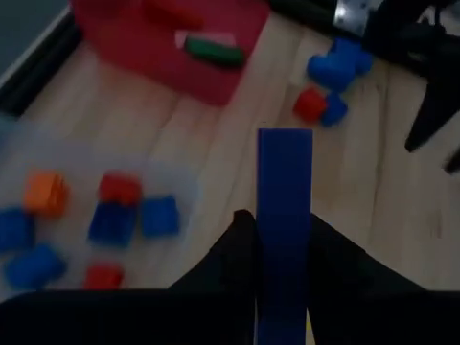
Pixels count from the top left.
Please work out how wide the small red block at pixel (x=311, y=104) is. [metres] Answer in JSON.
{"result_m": 0.034}

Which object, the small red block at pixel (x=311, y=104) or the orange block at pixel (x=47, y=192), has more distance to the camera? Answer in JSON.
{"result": "small red block"}

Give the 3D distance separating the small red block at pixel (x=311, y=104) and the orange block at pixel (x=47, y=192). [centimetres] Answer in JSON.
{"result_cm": 28.0}

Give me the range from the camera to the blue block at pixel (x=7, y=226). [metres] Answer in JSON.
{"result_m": 0.243}

